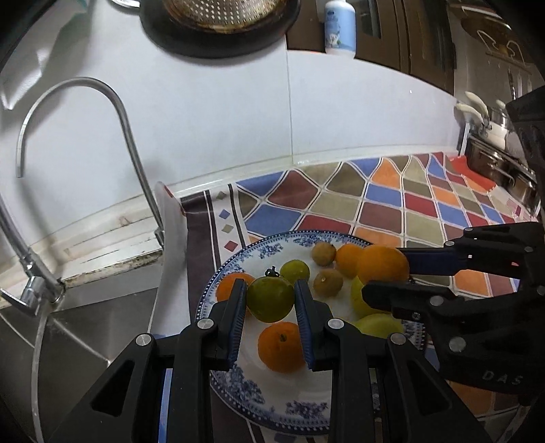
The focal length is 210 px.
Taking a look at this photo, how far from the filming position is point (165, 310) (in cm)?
17.3

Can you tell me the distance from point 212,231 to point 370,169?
0.319m

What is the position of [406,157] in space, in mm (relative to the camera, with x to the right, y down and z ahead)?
(322, -175, 396)

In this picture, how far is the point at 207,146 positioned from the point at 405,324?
335mm

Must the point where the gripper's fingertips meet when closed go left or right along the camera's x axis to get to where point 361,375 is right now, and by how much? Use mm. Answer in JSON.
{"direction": "right", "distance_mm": 28}

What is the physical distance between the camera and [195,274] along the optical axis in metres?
0.232

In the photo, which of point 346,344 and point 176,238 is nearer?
point 346,344

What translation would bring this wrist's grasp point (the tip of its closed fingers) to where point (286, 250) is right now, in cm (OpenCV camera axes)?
(1.9, -1.3, 11.1)

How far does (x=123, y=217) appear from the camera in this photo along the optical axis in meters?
0.284

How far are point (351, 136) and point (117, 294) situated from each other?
485mm

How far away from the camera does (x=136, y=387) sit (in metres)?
0.040

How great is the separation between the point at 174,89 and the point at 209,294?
0.881 feet

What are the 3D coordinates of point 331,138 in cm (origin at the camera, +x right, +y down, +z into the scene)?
(11.3, -17.2, 34.8)

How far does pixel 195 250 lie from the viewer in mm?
262

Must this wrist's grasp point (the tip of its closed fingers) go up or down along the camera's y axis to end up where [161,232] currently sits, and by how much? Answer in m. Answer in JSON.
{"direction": "up", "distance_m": 0.034}

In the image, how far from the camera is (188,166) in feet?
0.965

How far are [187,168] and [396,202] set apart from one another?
1.168ft

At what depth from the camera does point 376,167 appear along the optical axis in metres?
0.374

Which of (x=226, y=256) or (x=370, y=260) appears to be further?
(x=226, y=256)

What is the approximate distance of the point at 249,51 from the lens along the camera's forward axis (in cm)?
21.1

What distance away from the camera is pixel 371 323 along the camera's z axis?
0.411 ft

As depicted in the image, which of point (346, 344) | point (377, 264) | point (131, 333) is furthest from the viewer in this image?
point (131, 333)

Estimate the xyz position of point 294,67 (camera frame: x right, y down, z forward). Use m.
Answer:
(0.038, -0.254, 0.250)

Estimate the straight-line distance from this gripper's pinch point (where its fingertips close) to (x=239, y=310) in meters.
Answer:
0.041

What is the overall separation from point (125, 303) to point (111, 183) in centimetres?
18.4

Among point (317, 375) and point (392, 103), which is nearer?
point (317, 375)

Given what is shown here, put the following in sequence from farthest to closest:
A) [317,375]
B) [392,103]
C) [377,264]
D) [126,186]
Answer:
[392,103], [126,186], [317,375], [377,264]
